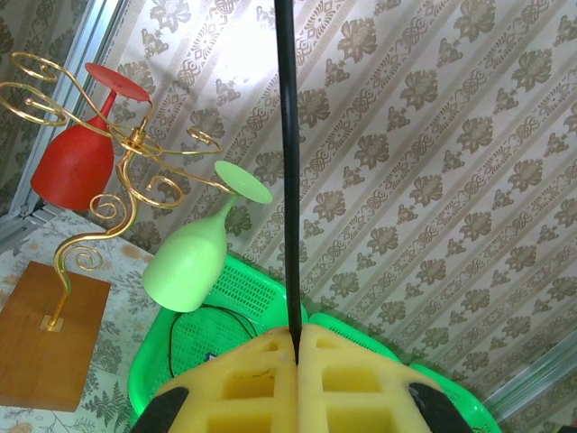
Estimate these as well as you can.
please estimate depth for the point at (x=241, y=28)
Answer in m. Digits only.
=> 0.580
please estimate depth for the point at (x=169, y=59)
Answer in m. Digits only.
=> 0.598
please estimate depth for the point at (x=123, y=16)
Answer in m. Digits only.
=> 0.565
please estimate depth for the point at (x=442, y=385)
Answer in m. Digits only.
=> 0.834
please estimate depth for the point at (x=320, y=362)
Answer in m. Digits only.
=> 0.072
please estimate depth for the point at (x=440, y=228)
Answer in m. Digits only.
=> 0.734
